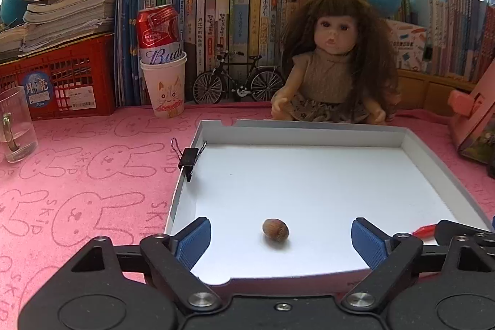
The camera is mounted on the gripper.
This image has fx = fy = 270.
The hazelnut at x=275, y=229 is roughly 0.023m across.
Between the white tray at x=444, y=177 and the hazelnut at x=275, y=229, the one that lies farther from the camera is the white tray.
